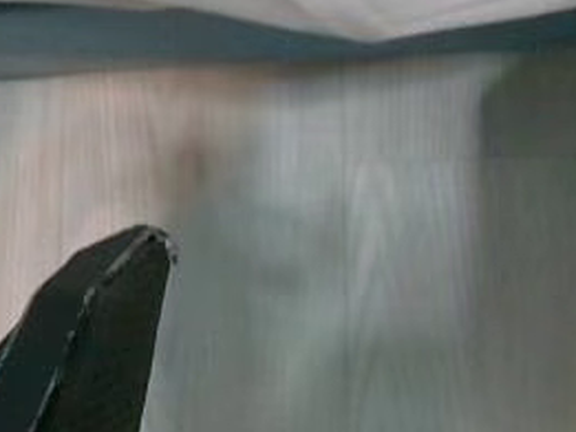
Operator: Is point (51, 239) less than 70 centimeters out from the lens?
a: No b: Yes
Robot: b
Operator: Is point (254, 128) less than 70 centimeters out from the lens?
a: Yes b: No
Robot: a
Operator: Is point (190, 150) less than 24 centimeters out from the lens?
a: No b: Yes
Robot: a
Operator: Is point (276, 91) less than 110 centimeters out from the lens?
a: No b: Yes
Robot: b
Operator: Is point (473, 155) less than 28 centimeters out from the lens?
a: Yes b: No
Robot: b
